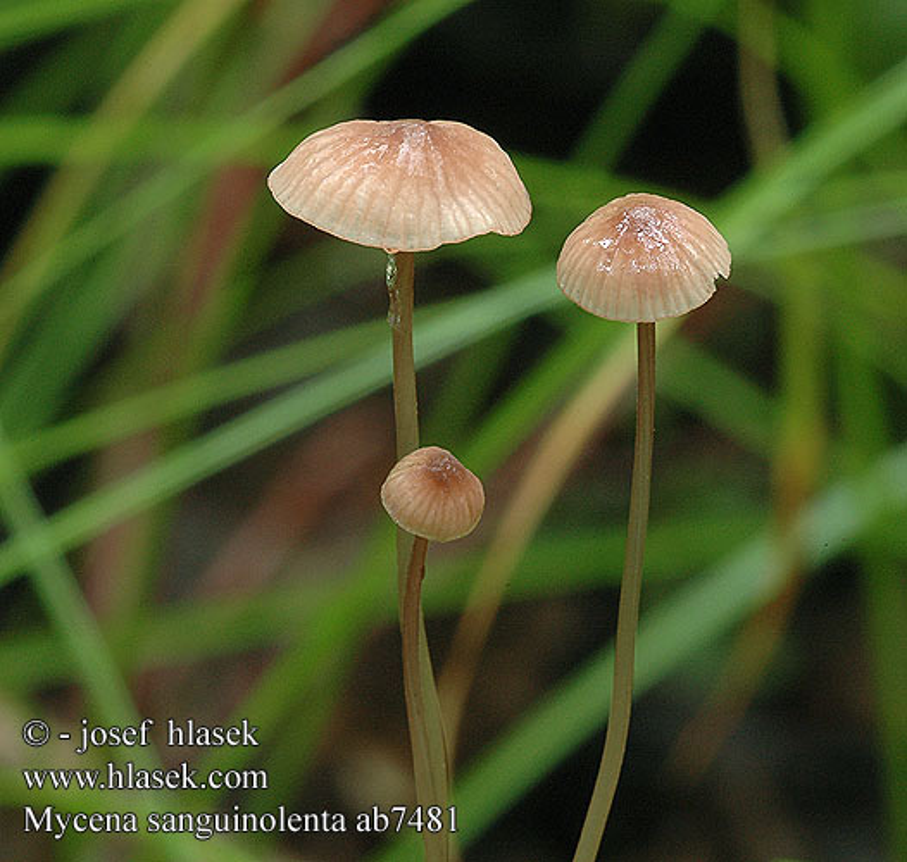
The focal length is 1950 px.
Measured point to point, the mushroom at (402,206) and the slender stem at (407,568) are 1.8 cm apart.
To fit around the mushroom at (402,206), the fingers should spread 1.0 cm.
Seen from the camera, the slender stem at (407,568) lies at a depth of 9.1 cm.
